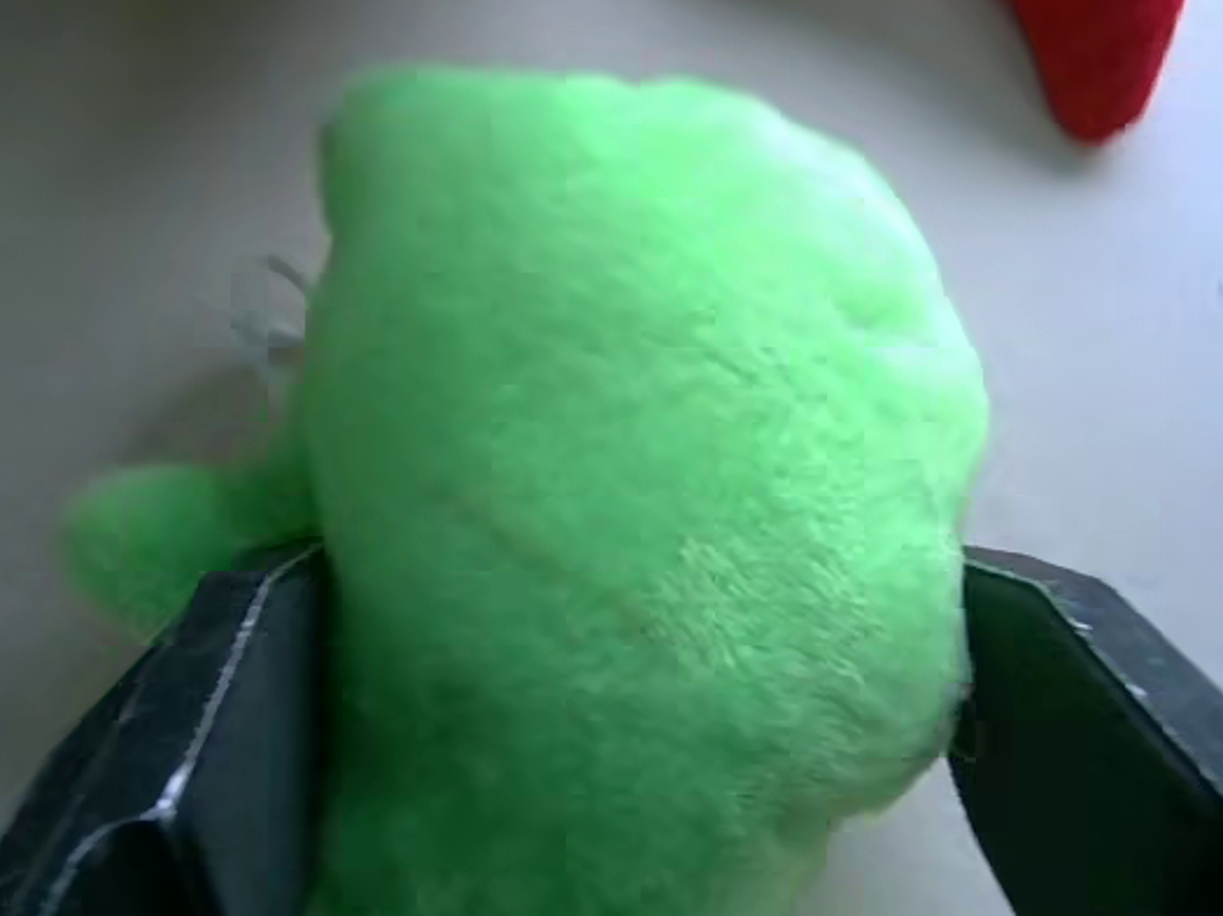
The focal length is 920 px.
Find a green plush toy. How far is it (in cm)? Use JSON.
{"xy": [627, 483], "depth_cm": 7.5}
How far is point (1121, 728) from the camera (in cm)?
6.6
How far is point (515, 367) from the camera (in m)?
0.078
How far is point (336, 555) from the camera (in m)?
0.084
